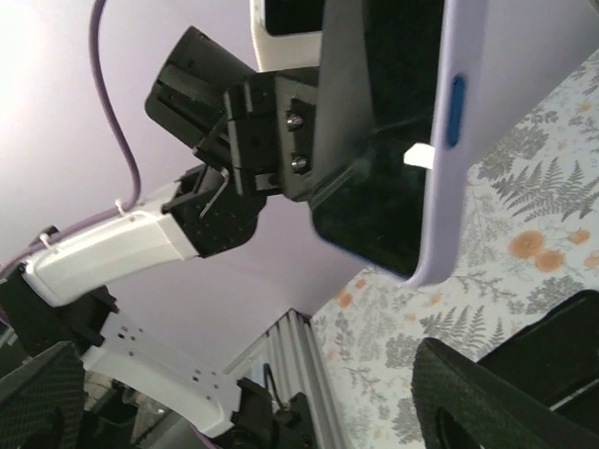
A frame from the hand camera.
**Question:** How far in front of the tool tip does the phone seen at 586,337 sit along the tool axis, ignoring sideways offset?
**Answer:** 247 mm

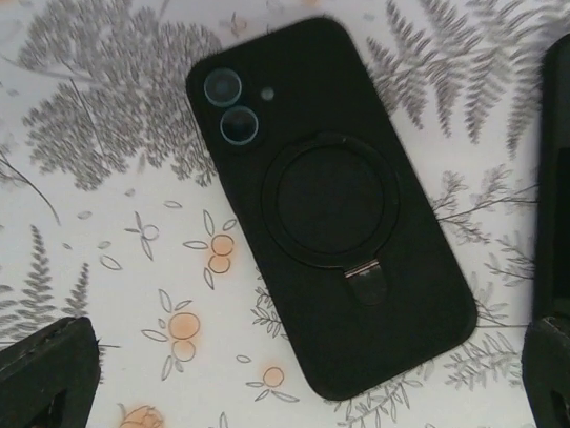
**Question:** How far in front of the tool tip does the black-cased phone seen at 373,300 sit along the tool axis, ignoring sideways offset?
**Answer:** 74 mm

